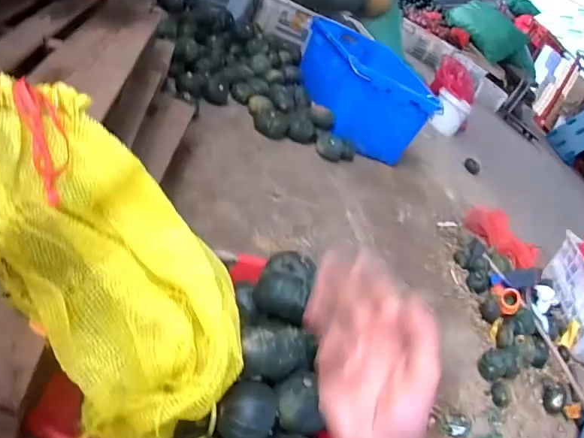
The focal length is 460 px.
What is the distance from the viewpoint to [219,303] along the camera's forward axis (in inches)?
18.97

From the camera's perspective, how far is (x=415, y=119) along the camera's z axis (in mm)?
1808

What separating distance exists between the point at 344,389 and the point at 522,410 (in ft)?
4.028

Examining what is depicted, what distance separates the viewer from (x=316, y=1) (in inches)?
18.49

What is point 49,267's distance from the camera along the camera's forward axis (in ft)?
1.417

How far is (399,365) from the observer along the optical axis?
29.2 centimetres

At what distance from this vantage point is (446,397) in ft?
3.586

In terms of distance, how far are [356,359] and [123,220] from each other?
1.025 ft

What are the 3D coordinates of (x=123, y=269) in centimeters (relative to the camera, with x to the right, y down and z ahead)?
(-17.8, 5.5, 46.9)

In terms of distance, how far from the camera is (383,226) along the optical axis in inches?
58.87

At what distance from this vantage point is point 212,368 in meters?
0.448

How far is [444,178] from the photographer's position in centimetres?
207.0

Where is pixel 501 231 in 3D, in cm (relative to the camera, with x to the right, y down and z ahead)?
(85.9, 4.4, 172.4)

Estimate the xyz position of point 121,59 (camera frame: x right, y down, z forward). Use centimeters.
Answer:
(-29.6, -29.3, 76.3)
